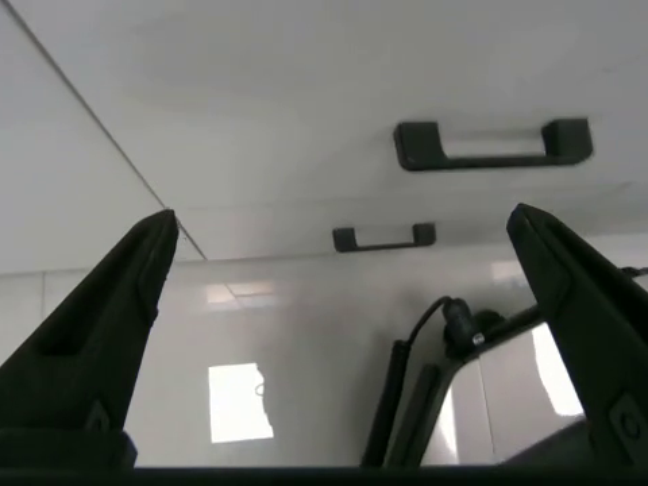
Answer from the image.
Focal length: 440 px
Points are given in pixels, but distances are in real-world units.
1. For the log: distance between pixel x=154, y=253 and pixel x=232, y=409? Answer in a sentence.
The direct distance between pixel x=154, y=253 and pixel x=232, y=409 works out to 470 millimetres.
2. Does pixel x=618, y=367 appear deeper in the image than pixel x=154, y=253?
No
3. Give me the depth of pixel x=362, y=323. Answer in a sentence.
The estimated depth of pixel x=362, y=323 from the camera is 562 millimetres.
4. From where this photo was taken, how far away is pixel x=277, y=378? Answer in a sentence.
The picture puts pixel x=277, y=378 at a depth of 543 millimetres.
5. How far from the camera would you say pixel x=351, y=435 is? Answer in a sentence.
The camera depth at pixel x=351, y=435 is 542 millimetres.
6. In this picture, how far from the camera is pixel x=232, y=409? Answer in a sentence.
From the viewpoint of this photo, pixel x=232, y=409 is 530 millimetres away.
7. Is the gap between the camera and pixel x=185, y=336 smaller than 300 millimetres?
No
